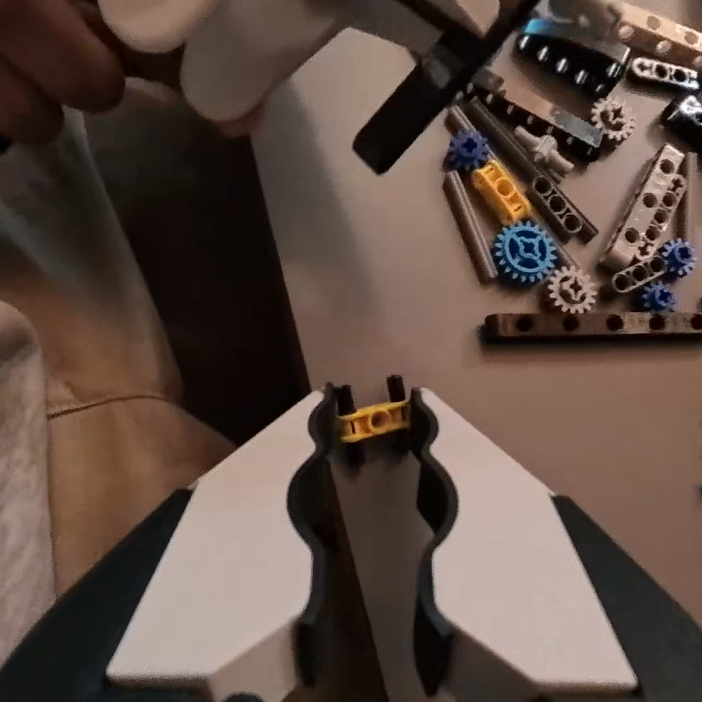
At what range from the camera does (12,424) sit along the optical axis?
0.145m

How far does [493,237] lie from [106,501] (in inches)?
6.15

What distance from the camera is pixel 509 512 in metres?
0.084

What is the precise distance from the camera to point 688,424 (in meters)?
0.170

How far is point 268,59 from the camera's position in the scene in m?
0.142

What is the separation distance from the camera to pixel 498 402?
16.4cm

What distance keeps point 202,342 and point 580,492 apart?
146 mm

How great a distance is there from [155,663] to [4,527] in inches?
3.98

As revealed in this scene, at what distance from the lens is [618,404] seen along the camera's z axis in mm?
169

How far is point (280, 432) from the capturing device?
0.360 ft

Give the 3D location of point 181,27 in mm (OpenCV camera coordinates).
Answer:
(-33, -62, 116)

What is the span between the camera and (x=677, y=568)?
15.3 cm

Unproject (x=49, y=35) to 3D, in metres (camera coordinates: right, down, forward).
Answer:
(-0.070, -0.071, 0.137)

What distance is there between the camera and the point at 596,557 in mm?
74

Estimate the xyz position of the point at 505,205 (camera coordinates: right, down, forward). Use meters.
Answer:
(0.052, -0.046, 0.177)

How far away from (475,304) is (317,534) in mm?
93
